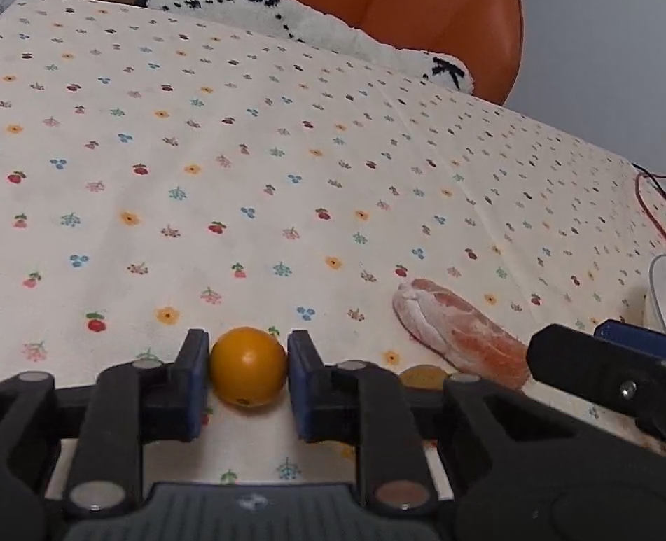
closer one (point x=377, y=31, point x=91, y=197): Point x=91, y=197
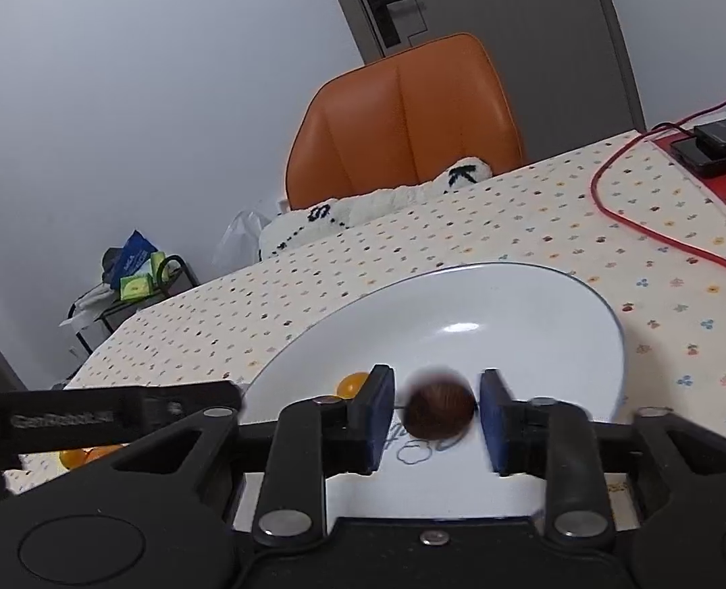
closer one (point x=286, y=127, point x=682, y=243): Point x=682, y=243
